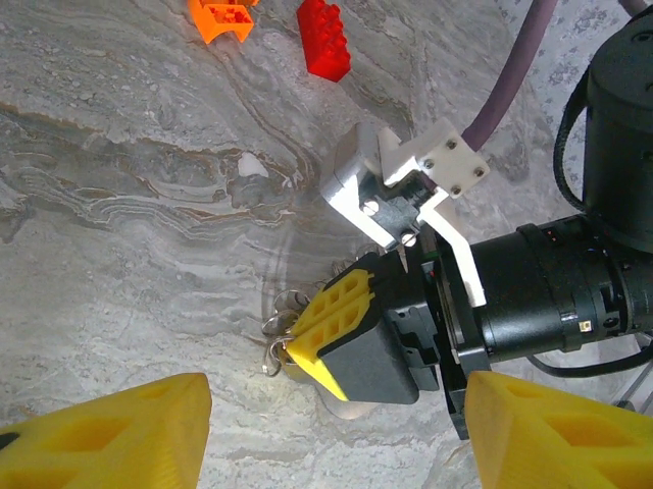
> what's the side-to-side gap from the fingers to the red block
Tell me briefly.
Maybe 1.3 cm left.
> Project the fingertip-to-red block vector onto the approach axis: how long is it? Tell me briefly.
29.8 cm along the approach axis.
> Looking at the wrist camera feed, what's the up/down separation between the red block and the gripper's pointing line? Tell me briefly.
A correction of 9.3 cm up.
